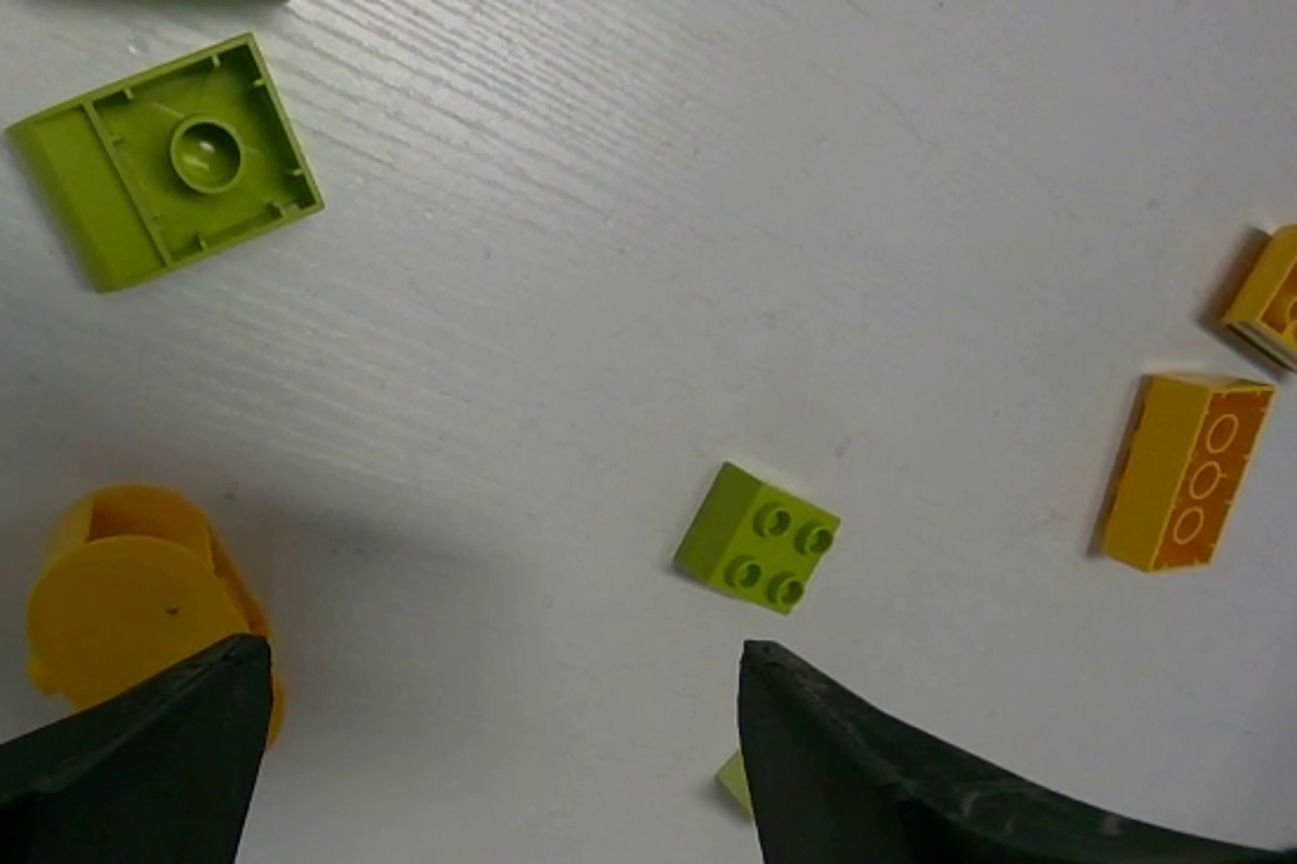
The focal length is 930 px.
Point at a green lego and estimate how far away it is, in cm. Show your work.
Pixel: (165, 168)
Edges: (56, 211), (285, 119)
Apparent size = √((285 − 56)² + (211 − 119)²) = 247 px
Real size ≈ 4.5 cm
Distance from the camera = focal length × real size / apparent size = 930 × 4.5 / 247 = 16.9 cm
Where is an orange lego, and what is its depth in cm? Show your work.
Pixel: (1196, 429)
Edges: (1144, 568), (1213, 378)
Apparent size = √((1213 − 1144)² + (568 − 378)²) = 202 px
Real size ≈ 6.4 cm
Distance from the camera = focal length × real size / apparent size = 930 × 6.4 / 202 = 29.5 cm
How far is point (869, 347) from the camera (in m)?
0.260
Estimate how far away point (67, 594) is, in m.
0.178
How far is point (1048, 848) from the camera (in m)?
0.066
